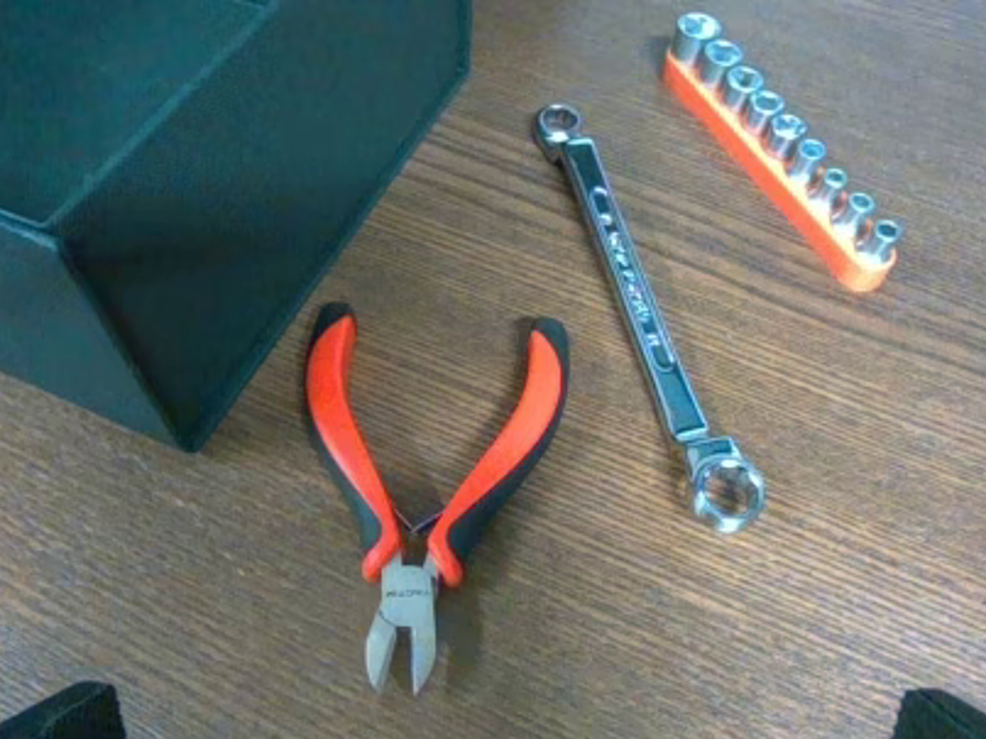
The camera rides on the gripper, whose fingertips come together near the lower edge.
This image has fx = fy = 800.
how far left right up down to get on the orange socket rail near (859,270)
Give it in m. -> You'd go 0.109 m to the right and 0.016 m up.
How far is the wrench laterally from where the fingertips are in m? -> It's 0.056 m to the right.
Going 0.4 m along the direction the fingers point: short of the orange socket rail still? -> No
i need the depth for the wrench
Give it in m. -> Close to 0.209 m.
